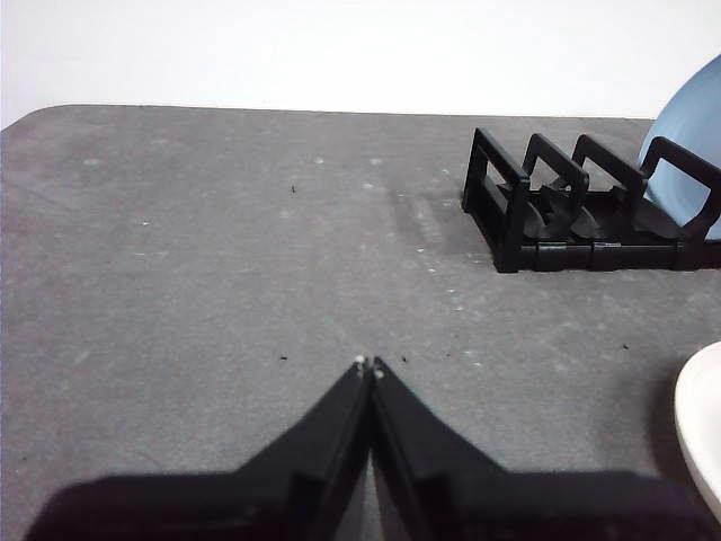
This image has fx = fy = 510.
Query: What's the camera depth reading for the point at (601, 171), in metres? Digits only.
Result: 0.599
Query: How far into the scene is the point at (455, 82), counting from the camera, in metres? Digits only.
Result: 0.753
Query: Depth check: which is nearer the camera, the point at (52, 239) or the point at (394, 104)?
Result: point at (52, 239)
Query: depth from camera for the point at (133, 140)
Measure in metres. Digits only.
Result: 0.593
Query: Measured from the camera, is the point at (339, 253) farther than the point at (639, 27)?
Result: No.
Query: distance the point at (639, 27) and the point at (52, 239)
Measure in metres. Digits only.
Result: 0.796
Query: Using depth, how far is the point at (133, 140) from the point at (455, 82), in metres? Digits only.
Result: 0.447
